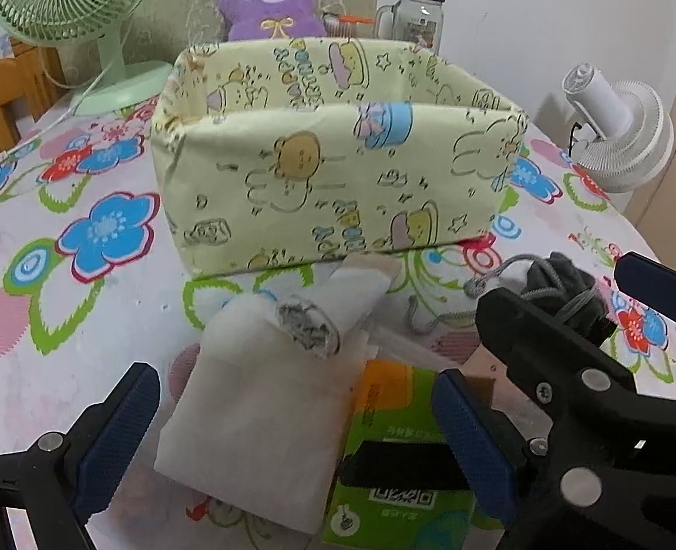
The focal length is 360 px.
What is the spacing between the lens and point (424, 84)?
25.3cm

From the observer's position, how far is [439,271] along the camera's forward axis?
0.222 meters

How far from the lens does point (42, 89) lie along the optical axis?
0.394 metres

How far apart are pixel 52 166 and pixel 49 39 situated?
164 mm

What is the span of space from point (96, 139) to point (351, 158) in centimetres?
32.5

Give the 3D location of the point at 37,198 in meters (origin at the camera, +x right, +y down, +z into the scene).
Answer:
(-0.271, -0.070, 0.239)

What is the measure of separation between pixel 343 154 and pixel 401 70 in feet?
0.594

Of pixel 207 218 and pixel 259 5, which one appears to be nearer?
pixel 207 218

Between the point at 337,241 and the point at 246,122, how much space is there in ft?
0.289

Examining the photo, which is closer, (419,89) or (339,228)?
(339,228)

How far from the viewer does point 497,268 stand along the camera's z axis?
0.745 feet

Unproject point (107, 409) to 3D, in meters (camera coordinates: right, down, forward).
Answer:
(-0.060, 0.037, 0.077)

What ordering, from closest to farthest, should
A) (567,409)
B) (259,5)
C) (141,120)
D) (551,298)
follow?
(567,409) → (551,298) → (141,120) → (259,5)

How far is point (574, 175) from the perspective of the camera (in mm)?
337

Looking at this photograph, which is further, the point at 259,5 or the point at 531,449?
the point at 259,5

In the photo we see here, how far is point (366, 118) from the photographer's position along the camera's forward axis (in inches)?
5.65

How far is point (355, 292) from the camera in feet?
0.508

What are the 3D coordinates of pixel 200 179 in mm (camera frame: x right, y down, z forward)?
(-58, -41, 142)

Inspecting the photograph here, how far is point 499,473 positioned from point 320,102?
28.4cm

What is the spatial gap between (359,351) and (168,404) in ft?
0.304

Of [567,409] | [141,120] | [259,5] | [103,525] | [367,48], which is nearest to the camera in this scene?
[567,409]

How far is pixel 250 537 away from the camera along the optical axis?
115 mm

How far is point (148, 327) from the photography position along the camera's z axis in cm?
17.5
